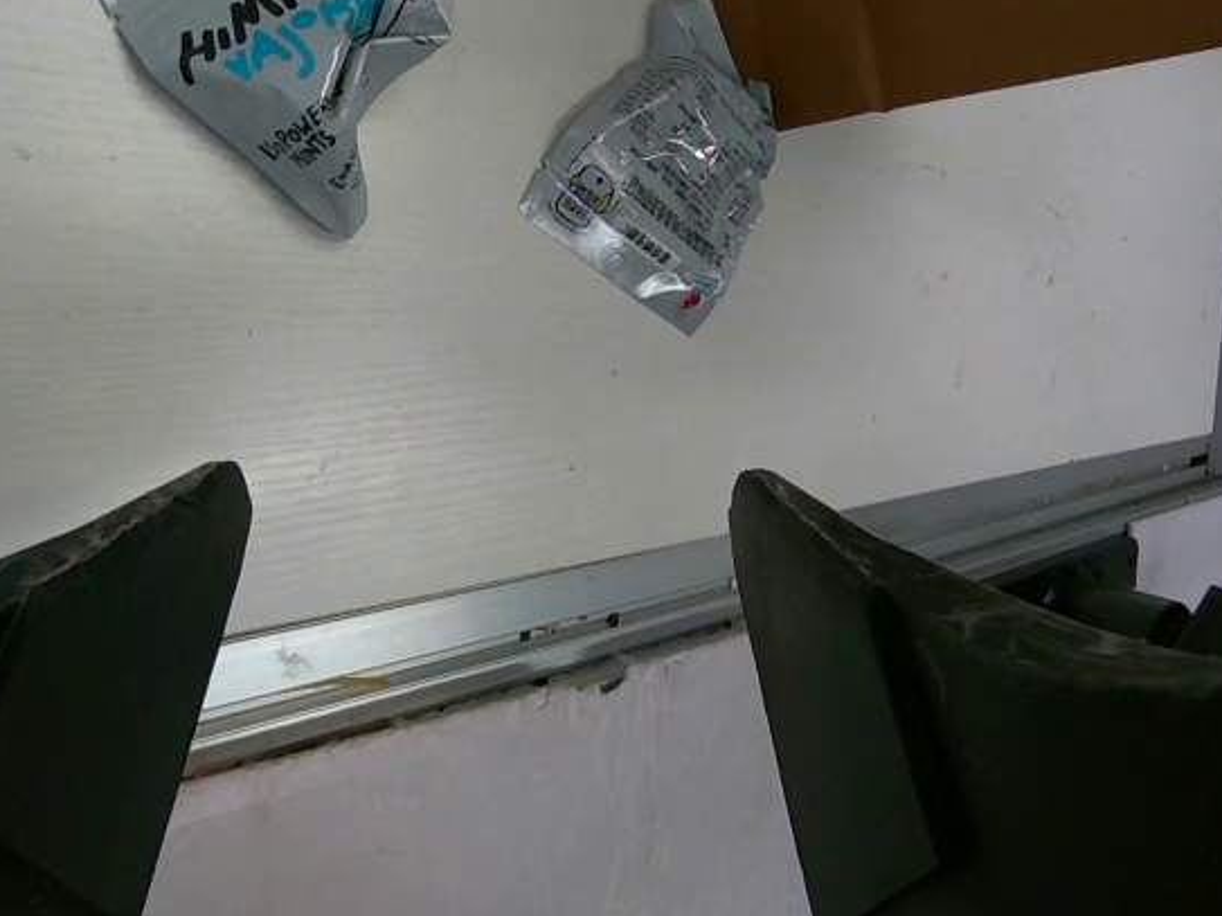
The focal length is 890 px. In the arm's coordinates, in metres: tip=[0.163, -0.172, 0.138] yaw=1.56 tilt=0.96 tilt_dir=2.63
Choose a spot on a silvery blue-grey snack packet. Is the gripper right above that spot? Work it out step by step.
Silvery blue-grey snack packet: at (280, 7)
Where the gripper would land: (250, 415)
Error right in the image ≈ 0.002 m
Error up in the image ≈ 0.107 m
Image right, in the arm's axes = (cos(yaw), sin(yaw)) = (cos(1.56), sin(1.56)) = (0.011, 1.000)
Image up, in the arm's axes = (-sin(yaw), cos(yaw)) = (-1.000, 0.011)
Move = error right · image right + error up · image up = 0.002 · (0.011, 1.000) + 0.107 · (-1.000, 0.011) = (-0.107, 0.003) m
Goal = tip + move = (0.163, -0.172) + (-0.107, 0.003) = (0.056, -0.169) m
Distance to move = √((-0.107)² + 0.003²) = 0.107 m
Lined up (within 0.02 m)? 0.107 ≥ 0.02, so no
